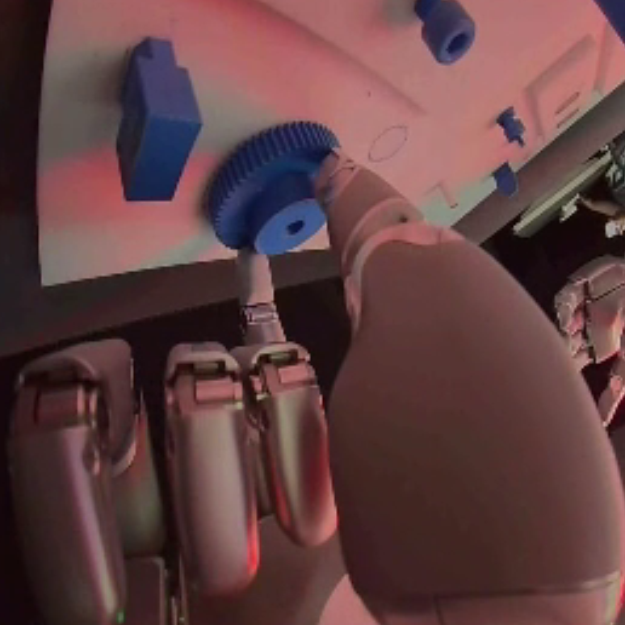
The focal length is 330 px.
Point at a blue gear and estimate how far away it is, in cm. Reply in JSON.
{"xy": [262, 197], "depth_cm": 11.9}
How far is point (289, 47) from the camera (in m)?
0.083
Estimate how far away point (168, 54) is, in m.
0.061
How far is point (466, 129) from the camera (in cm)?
18.5
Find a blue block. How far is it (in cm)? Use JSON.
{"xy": [161, 117], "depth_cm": 5.4}
